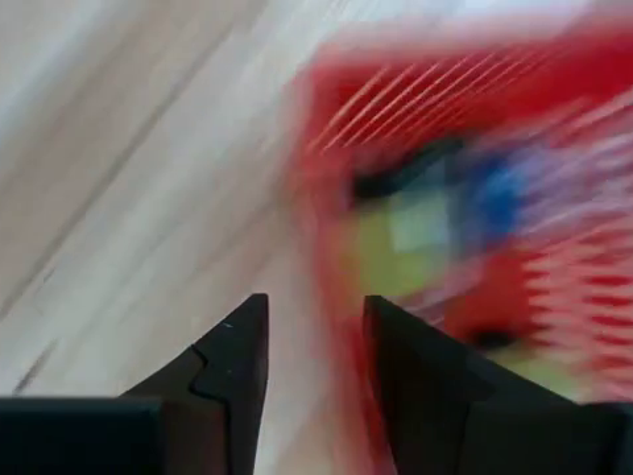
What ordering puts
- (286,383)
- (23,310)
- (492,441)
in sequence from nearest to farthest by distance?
(492,441)
(23,310)
(286,383)

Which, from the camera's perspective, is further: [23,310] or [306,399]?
[306,399]

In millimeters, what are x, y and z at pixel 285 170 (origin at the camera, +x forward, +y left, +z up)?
(144, 11, 22)

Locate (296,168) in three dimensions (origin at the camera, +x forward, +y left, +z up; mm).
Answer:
(146, 7, 24)

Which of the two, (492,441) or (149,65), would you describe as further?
(149,65)

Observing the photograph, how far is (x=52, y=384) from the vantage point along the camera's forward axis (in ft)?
0.402

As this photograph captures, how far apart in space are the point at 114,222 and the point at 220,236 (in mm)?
33

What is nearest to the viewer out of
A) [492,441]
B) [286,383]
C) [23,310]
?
[492,441]

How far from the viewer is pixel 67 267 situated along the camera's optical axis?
0.122 meters

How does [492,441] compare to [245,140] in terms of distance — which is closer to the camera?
[492,441]

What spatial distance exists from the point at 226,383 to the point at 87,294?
8.5cm

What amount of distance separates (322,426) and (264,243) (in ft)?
0.228

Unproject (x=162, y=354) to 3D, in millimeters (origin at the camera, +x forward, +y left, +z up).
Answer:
(134, 50, -38)

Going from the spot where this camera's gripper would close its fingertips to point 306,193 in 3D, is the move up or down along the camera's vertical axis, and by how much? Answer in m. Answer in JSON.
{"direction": "up", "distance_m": 0.034}

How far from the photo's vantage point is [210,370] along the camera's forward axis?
0.065 meters

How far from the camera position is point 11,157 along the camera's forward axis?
11.6cm

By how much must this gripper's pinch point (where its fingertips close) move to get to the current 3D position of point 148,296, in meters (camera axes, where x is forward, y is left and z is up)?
(0.022, 0.053, 0.000)

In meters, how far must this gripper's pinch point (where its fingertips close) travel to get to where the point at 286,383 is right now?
0.051

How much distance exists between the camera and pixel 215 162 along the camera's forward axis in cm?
13.6

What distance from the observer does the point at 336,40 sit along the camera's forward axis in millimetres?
149

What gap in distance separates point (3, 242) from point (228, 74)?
3.35 inches

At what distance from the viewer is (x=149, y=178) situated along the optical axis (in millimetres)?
129

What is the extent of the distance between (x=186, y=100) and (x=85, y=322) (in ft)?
0.249

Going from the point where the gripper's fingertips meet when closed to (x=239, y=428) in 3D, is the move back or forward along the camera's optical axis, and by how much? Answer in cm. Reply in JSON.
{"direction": "back", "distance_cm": 4.3}

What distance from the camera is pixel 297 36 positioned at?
0.144 meters

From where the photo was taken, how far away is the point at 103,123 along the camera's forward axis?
124 mm

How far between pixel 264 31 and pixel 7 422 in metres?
0.136
